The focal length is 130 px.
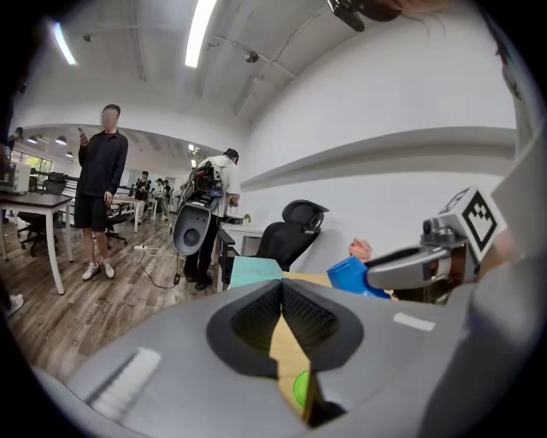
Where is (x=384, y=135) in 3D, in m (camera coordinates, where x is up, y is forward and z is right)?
(0.439, 0.496, 0.583)

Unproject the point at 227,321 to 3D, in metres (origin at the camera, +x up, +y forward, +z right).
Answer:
(-0.047, 0.047, -0.022)

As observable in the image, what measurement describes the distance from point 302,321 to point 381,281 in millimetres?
105

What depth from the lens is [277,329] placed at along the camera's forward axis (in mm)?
212

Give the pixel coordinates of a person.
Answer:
(99, 192)

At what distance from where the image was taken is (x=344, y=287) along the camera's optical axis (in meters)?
0.133

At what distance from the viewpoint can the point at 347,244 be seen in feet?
2.542

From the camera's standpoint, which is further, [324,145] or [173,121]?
[173,121]

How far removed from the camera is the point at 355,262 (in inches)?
5.56

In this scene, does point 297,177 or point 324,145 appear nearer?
point 324,145

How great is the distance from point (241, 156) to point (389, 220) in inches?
114.62

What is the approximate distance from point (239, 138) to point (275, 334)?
10.737 ft

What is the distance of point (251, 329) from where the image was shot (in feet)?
0.208

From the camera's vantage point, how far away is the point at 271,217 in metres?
1.616

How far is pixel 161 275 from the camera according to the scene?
1.156 metres

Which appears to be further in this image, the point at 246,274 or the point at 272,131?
the point at 272,131

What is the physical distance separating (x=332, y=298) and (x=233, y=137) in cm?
324.6

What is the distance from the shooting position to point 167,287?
1020 millimetres
